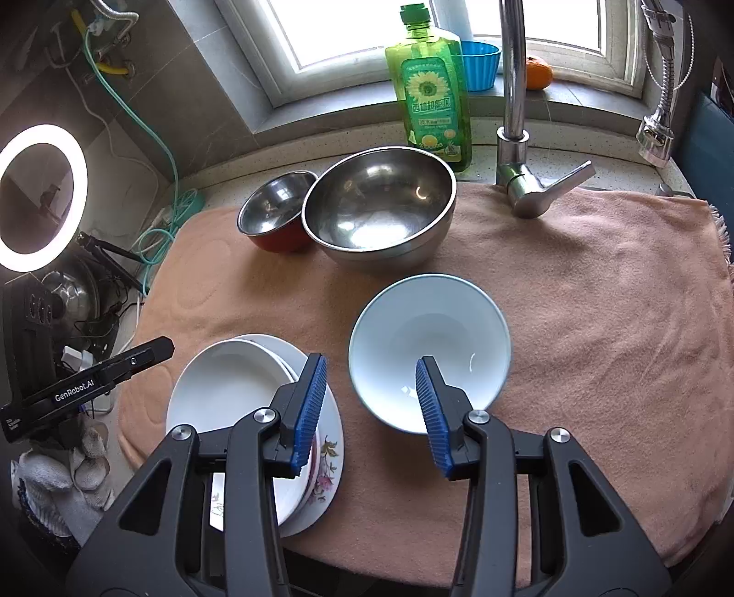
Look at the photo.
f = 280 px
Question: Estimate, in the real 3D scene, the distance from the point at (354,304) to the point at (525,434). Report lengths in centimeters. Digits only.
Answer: 21.4

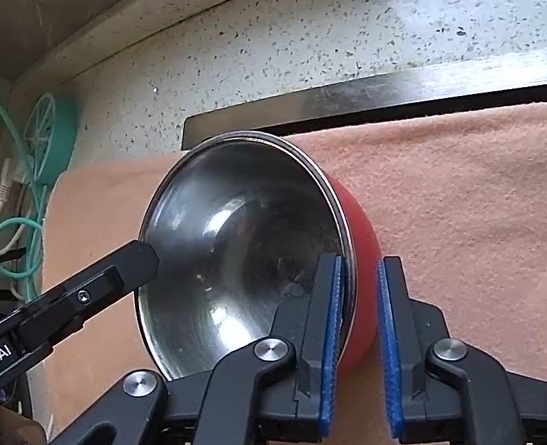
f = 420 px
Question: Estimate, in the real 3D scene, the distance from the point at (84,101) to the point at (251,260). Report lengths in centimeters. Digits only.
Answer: 36.0

